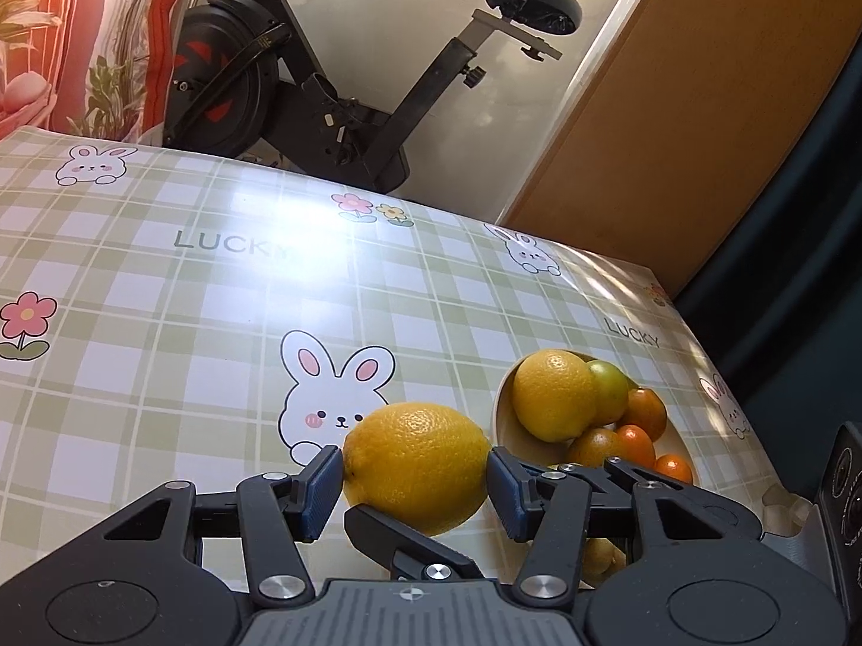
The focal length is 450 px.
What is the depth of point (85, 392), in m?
0.182
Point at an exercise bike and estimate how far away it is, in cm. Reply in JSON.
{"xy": [228, 99], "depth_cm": 91.6}
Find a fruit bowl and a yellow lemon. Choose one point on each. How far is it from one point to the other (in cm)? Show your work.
Fruit bowl: at (509, 426), depth: about 26.7 cm
Yellow lemon: at (555, 391), depth: about 25.1 cm
Gap in the image plane: about 3.3 cm
Depth gap = 26.7 - 25.1 = 1.6 cm
Distance = sqrt(gap in the image plane^2 + depth gap^2) = sqrt(3.3^2 + 1.6^2) = 3.7 cm
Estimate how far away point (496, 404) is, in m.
0.251
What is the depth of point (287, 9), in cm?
76.8
